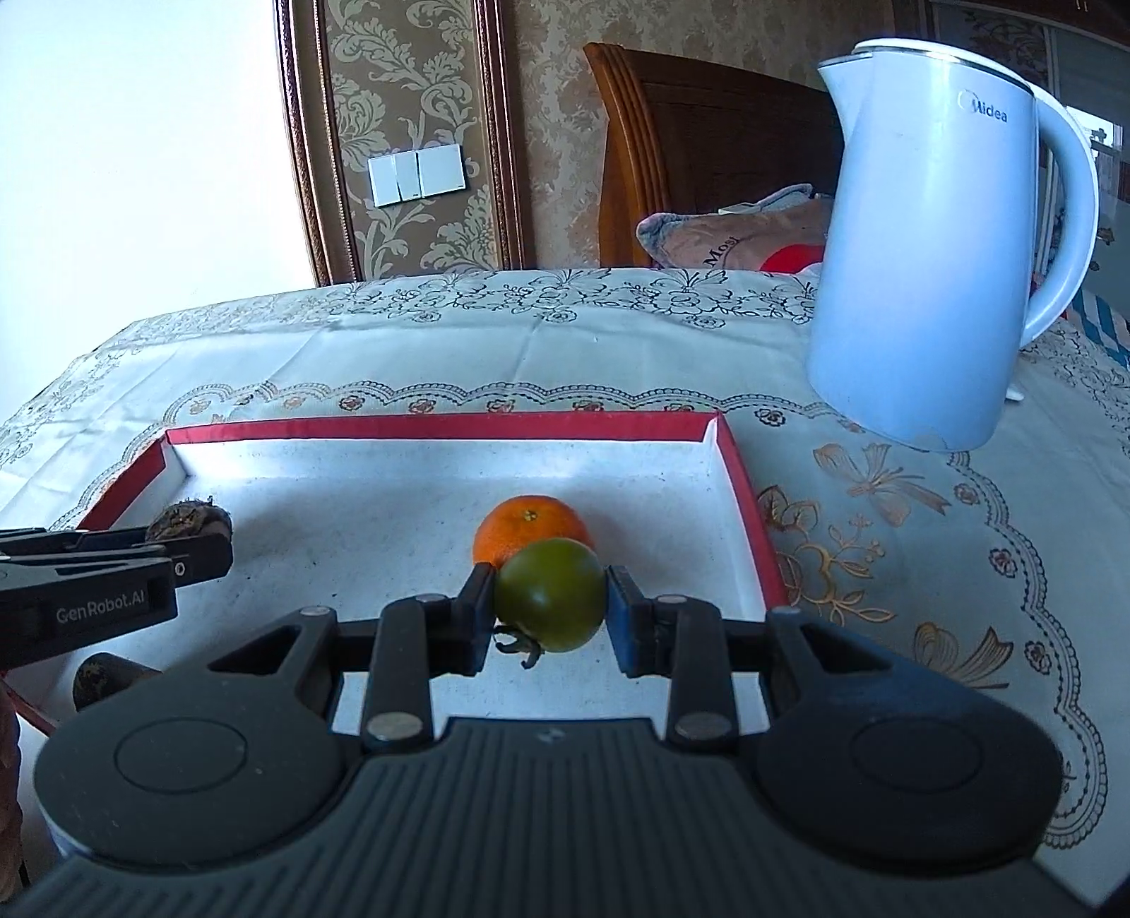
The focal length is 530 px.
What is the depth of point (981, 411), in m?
0.238
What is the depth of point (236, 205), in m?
0.713
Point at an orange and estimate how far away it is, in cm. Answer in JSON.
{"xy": [531, 517], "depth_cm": 18.1}
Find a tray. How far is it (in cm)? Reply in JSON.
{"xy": [351, 514], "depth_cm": 24.1}
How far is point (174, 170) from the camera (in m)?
0.632
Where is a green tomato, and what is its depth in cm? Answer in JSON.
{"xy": [551, 594], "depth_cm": 12.3}
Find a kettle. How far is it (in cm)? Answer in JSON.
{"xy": [924, 317], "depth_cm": 22.8}
